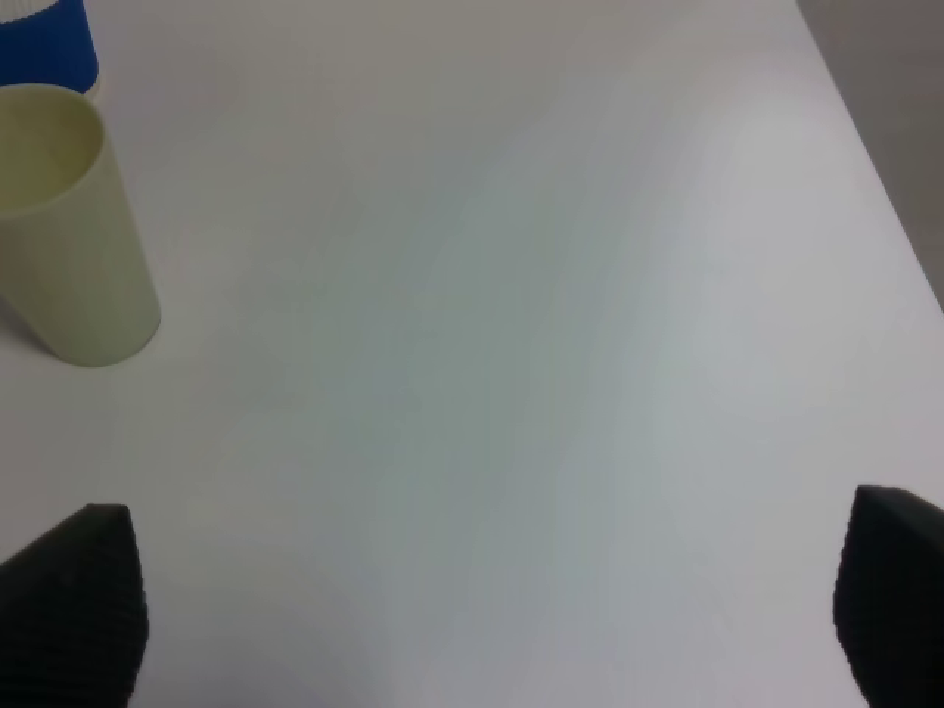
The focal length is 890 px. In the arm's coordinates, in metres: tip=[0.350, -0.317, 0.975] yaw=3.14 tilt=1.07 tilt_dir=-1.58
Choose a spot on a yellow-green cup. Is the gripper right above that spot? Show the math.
Yellow-green cup: pixel (67, 238)
Spot straight below the gripper: below the image
Offset right in the image: about -0.149 m
Offset up in the image: about 0.190 m
Image right, in the arm's axes = (cos(yaw), sin(yaw)) = (cos(3.14), sin(3.14)) = (-1.000, 0.002)
Image up, in the arm's axes = (-sin(yaw), cos(yaw)) = (-0.002, -1.000)
Move = offset right * image right + offset up * image up = -0.149 * (-1.000, 0.002) + 0.190 * (-0.002, -1.000) = (0.149, -0.190) m
Goal = tip + move = (0.350, -0.317) + (0.149, -0.190) = (0.499, -0.507) m
Distance to move = sqrt(0.149^2 + (-0.190)^2) = 0.241 m
Lined up (within 0.02 m)? 0.241 >= 0.02, so no
